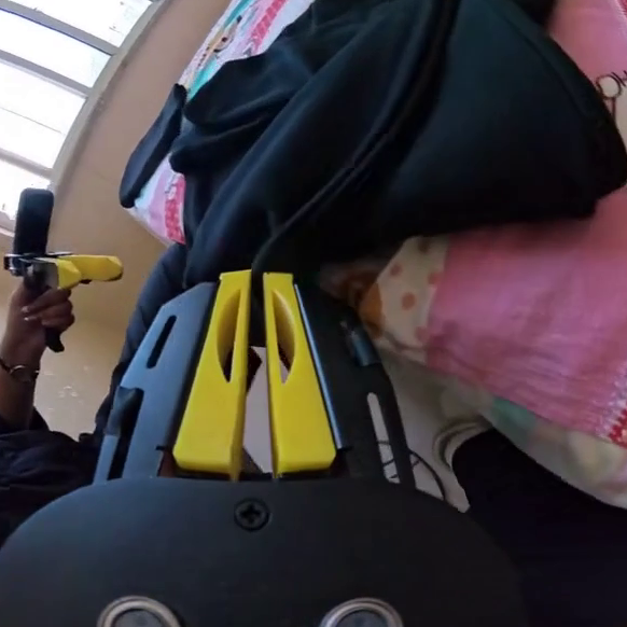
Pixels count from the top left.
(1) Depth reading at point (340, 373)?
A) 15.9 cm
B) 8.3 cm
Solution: B
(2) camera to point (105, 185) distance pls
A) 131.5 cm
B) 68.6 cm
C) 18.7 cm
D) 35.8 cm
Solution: A
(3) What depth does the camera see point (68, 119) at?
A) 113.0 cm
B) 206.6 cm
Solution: A
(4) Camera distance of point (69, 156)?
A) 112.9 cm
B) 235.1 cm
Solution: A
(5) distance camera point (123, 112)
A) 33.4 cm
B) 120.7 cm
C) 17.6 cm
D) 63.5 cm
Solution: B
